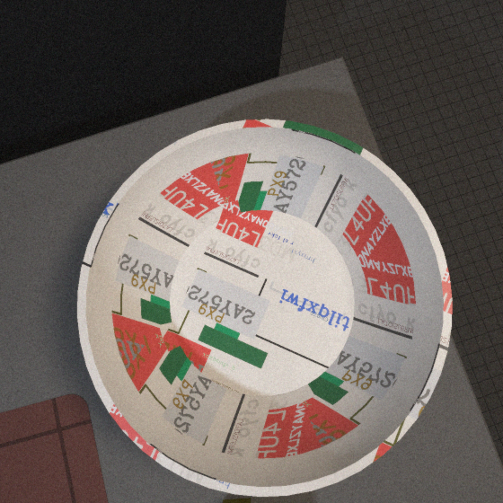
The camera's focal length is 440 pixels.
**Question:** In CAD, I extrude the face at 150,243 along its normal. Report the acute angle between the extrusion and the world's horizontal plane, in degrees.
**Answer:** 32

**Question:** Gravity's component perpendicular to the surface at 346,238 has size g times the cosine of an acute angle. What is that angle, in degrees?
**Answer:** 54

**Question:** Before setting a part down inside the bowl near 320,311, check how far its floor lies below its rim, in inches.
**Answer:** 2.4

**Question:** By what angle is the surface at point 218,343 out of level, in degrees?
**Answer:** 0

